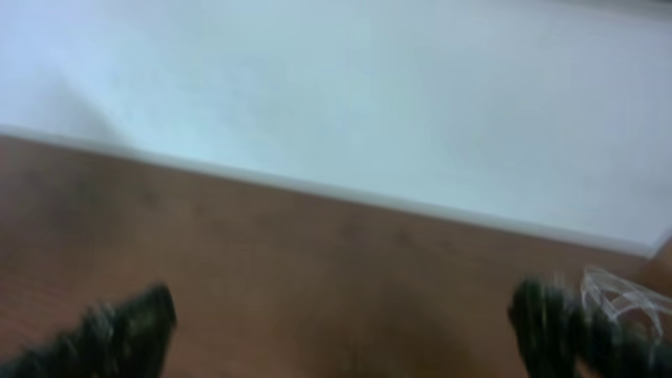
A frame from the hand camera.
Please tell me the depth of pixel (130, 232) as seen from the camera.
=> 48.1 cm
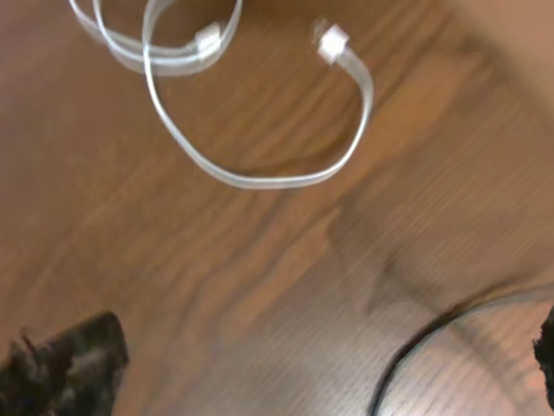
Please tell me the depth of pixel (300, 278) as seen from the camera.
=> 28.6 cm
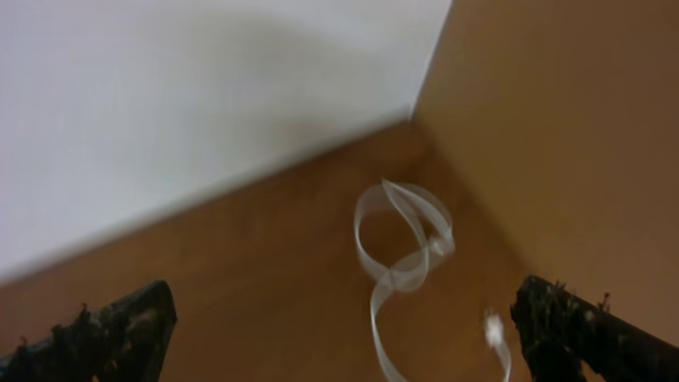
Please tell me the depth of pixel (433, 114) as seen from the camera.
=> 45.4 cm
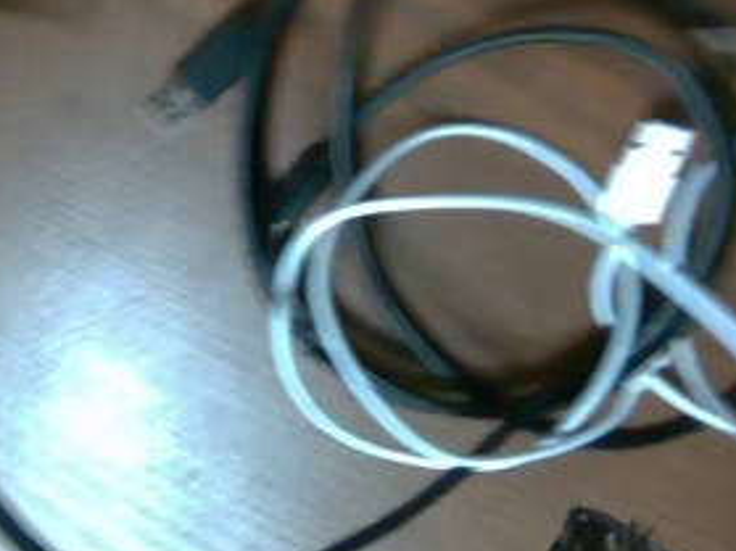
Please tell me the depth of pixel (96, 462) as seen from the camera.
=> 28.0 cm
